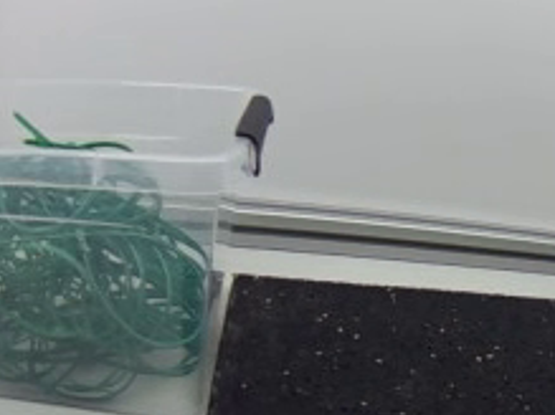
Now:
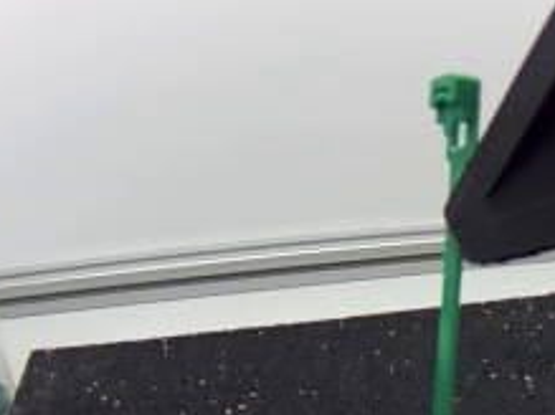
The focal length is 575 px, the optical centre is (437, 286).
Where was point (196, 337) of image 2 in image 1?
[419, 292]
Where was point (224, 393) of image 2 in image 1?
[467, 342]
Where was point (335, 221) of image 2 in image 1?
[527, 217]
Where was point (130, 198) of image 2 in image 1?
[346, 151]
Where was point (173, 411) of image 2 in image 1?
[422, 350]
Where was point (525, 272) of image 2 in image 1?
out of view
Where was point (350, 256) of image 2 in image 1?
[543, 250]
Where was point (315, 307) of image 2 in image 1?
[514, 288]
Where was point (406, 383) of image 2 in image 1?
out of view
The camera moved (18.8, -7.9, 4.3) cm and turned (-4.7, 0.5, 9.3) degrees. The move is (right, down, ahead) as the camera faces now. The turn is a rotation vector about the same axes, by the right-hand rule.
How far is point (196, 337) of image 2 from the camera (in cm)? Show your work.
Same point in image 1: (419, 292)
Lens distortion: too large to triangulate
Depth ≈ 47.2 cm
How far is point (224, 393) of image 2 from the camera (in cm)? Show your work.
Same point in image 1: (467, 342)
Lens distortion: too large to triangulate
Depth ≈ 41.8 cm
